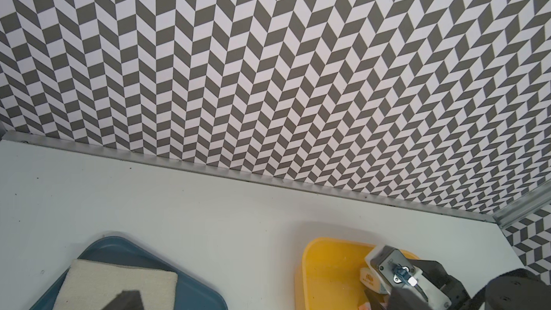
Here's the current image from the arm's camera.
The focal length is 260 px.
How far does the hand have to reach forward to get level with the dark-blue tray at (200,308)?
A) 16.9 centimetres B) 32.1 centimetres
A

How far are you from the beige cloth at (95,282)? Measure from the fingertips.
A) 34.2 centimetres B) 17.4 centimetres
A

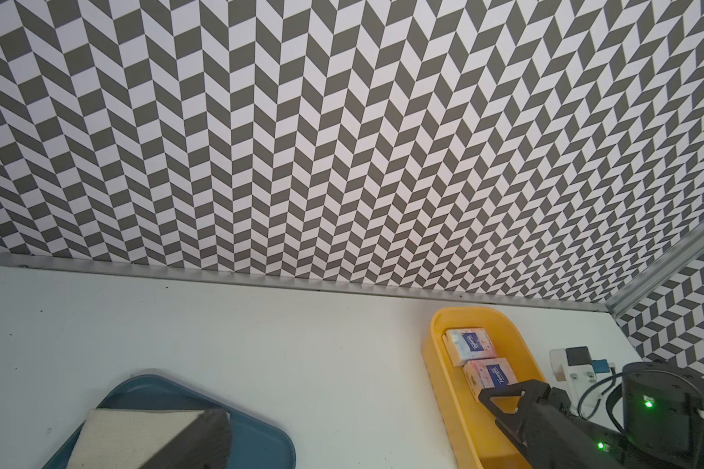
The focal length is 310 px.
How far does the hand have to reach forward to get level with the beige cloth at (122,436)?
A) 7.7 centimetres B) 2.4 centimetres C) 13.7 centimetres D) 4.3 centimetres
C

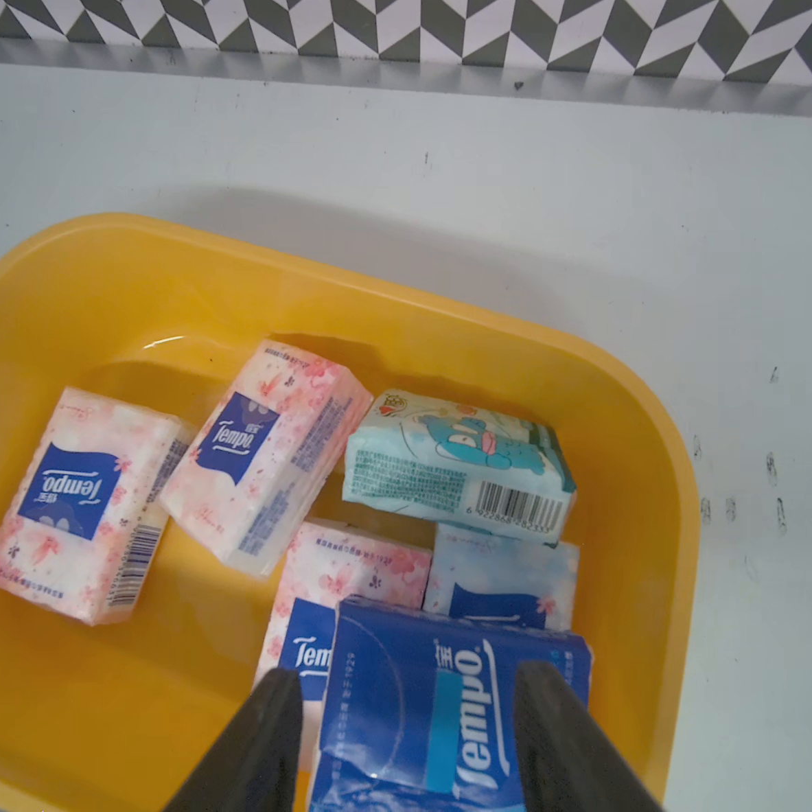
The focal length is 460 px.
How far does the hand have to reach forward to get level with the pale blue pack at (443,461)?
A) 6.7 centimetres B) 3.0 centimetres
A

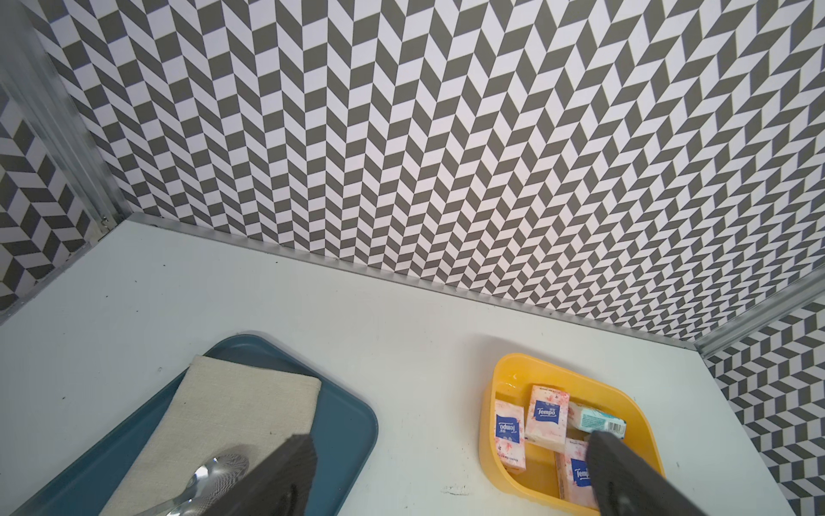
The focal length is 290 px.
How far does the hand have to reach forward to get level with the blue tray at (348,434)?
A) 26.7 centimetres B) 16.5 centimetres
B

